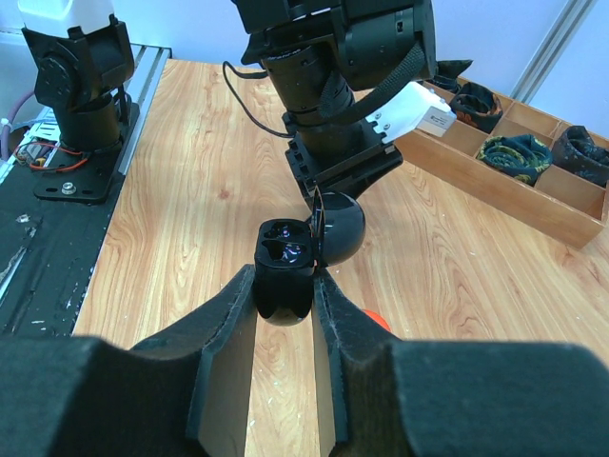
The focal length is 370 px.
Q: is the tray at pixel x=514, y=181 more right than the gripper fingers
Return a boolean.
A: true
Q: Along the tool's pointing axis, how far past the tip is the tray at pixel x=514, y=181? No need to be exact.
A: around 0.27 metres
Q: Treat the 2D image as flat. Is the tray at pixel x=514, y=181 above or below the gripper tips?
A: above
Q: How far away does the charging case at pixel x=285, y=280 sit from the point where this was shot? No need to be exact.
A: around 0.12 metres
